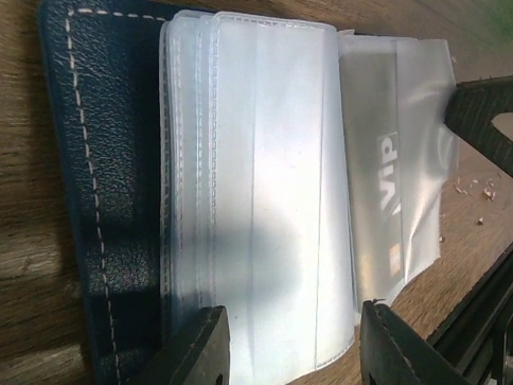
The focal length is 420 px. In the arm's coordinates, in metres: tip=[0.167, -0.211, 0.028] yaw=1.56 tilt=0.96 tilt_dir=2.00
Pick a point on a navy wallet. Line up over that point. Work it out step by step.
Navy wallet: pixel (99, 36)
Going straight down, the gripper lands at: (262, 319)
Gap right in the image ≈ -0.036 m
Gap up in the image ≈ 0.062 m
Image right, in the arm's axes = (cos(yaw), sin(yaw)) = (cos(1.56), sin(1.56)) = (0.011, 1.000)
Image up, in the arm's axes = (-sin(yaw), cos(yaw)) = (-1.000, 0.011)
Move = gap right × image right + gap up × image up = -0.036 × (0.011, 1.000) + 0.062 × (-1.000, 0.011) = (-0.062, -0.035) m
Goal = tip + move = (0.167, -0.211) + (-0.062, -0.035) = (0.105, -0.246) m
Length of the move = √((-0.062)² + (-0.035)²) = 0.071 m
Already lined up (within 0.02 m)? 0.071 ≥ 0.02, so no
